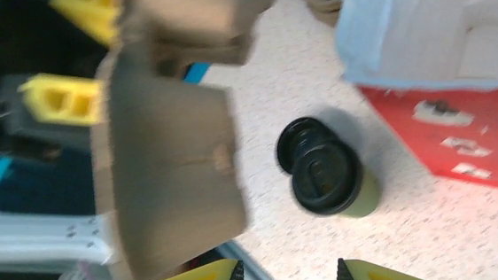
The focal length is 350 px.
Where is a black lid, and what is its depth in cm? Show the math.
Position in the image: (328, 174)
Opposite edges: (294, 194), (360, 164)
Size in pixels = √((360 − 294)² + (194 − 164)²) = 72 px
Actual size ≈ 8.0 cm
Distance = focal length × actual size ÷ size in pixels = 350 × 8.0 ÷ 72 = 38.9 cm
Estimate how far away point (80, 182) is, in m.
0.77
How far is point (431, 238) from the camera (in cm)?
40.8
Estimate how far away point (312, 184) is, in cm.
38.0
